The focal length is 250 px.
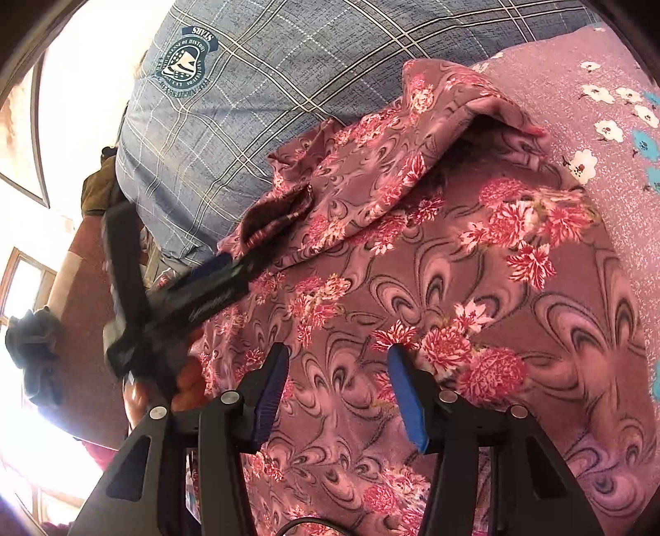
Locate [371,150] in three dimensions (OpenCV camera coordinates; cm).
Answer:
(3.4, -11.7, 20.7)

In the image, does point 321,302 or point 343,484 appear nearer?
point 343,484

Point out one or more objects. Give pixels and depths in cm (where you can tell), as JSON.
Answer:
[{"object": "blue plaid pillow", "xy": [289, 83], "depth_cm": 26.2}, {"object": "maroon floral garment", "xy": [433, 289], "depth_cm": 11.2}, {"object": "pink flowered bedsheet", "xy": [611, 83]}]

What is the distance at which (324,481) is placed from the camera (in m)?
0.114

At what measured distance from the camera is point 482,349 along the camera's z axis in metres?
0.083

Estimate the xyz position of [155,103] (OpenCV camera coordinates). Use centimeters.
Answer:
(-34.4, -34.4, 31.1)

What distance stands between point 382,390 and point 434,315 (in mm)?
43

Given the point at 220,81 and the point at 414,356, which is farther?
the point at 220,81

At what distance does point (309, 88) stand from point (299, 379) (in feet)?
1.090

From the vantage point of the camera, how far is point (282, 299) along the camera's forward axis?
0.213m

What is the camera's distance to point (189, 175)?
0.428m

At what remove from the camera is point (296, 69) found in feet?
0.799

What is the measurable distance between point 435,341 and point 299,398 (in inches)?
3.94

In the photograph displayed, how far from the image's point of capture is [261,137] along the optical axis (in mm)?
335

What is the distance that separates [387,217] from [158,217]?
24.64 inches

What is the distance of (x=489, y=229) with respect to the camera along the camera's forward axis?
9.6cm

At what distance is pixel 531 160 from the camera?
0.271 ft
